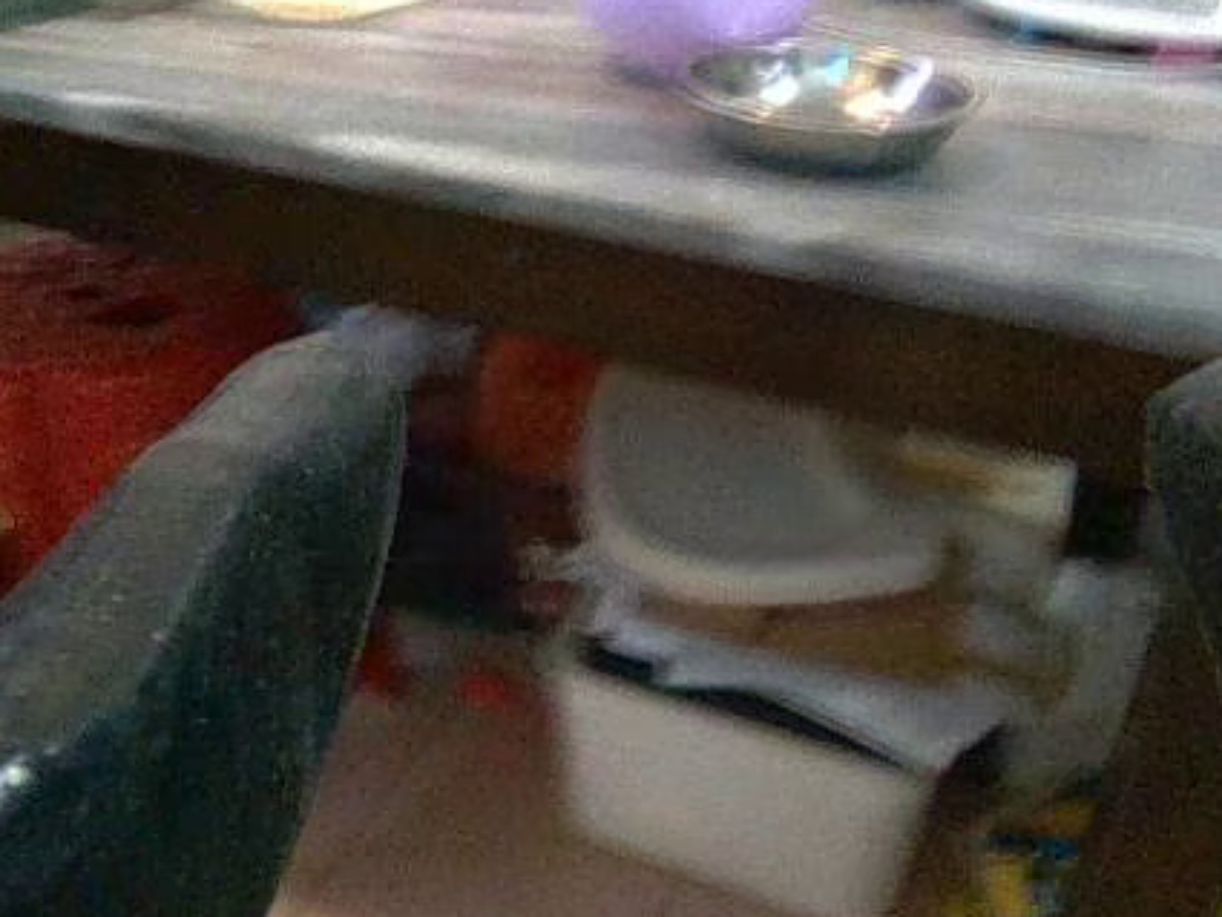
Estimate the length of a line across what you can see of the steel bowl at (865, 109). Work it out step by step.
True size ~ 11.8 cm
Edge pixels: (690, 98), (968, 116)
Size in the image = sqrt((968 - 690)**2 + (116 - 98)**2) = 279 px
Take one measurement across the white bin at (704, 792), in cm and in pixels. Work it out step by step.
True size ~ 28.9 cm
Edge pixels: (562, 745), (908, 861)
Size in the image = sqrt((908 - 562)**2 + (861 - 745)**2) = 365 px
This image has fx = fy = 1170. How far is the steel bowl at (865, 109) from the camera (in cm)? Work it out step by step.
Depth = focal length * true size / size in the image = 1170 * 11.8 / 279 = 49.5 cm
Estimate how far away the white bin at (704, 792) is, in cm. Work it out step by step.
Depth = focal length * true size / size in the image = 1170 * 28.9 / 365 = 92.6 cm
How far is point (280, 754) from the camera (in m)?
0.073
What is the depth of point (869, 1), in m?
0.828
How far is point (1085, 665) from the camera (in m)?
0.875
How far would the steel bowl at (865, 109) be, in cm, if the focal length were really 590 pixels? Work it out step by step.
Depth = focal length * true size / size in the image = 590 * 11.8 / 279 = 25.0 cm
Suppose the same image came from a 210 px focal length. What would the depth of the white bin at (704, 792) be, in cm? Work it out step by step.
Depth = focal length * true size / size in the image = 210 * 28.9 / 365 = 16.6 cm
